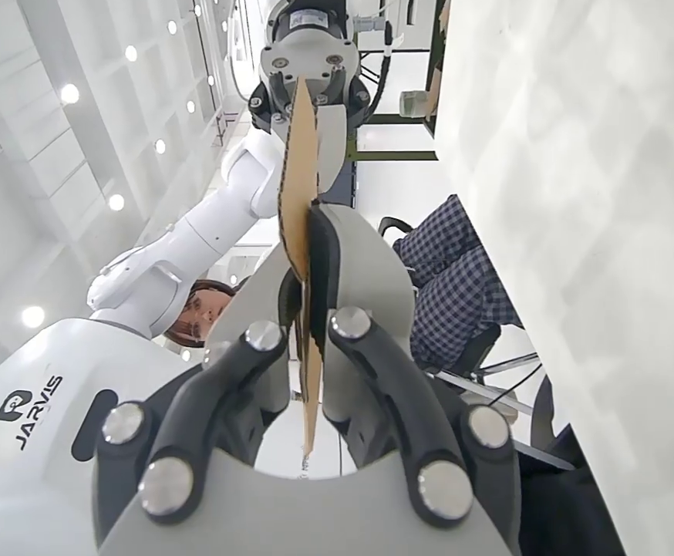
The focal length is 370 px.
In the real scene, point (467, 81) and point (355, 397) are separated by 0.510 m, point to point.
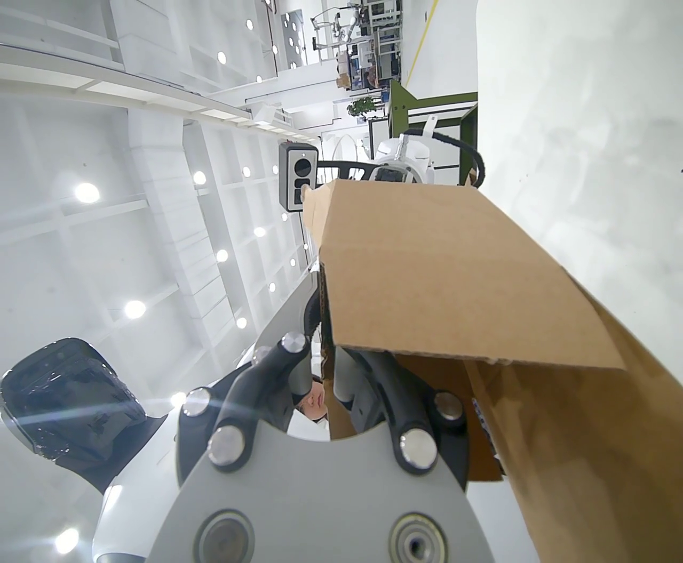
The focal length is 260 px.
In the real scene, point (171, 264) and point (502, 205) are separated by 4.657 m, point to point.
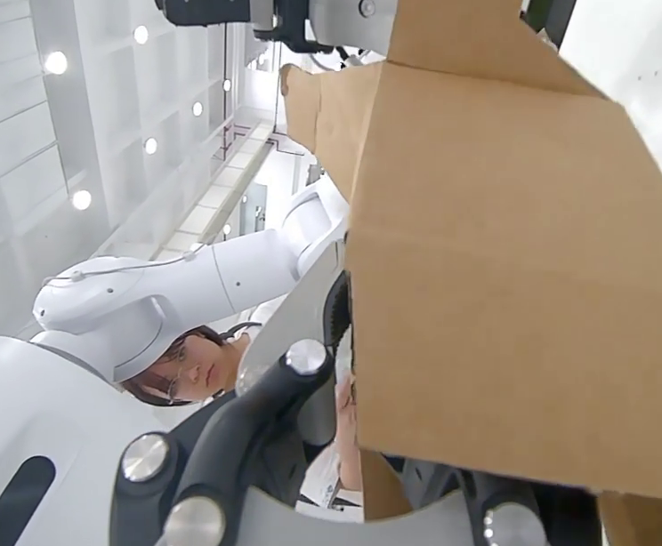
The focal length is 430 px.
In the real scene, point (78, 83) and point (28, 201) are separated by 1.217 m, point to point.
